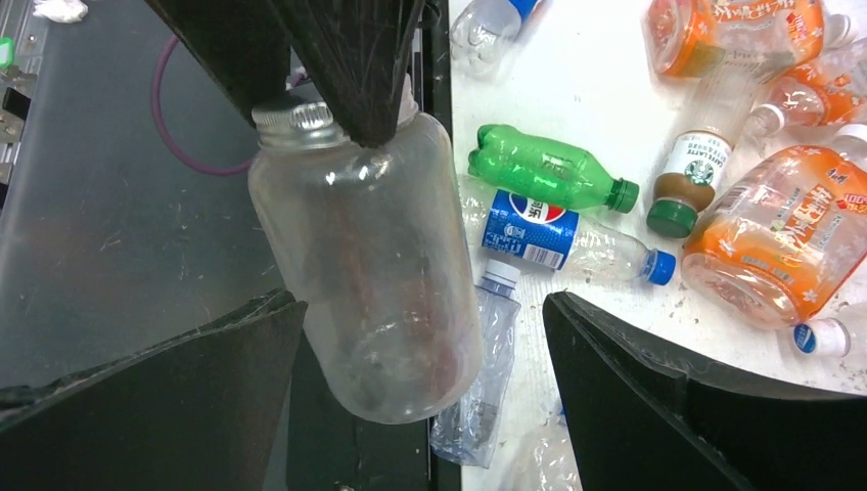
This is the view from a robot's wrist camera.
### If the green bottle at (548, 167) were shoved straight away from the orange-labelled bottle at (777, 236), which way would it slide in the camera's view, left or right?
Left.

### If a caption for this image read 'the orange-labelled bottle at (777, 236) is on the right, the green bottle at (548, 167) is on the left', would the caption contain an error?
No.

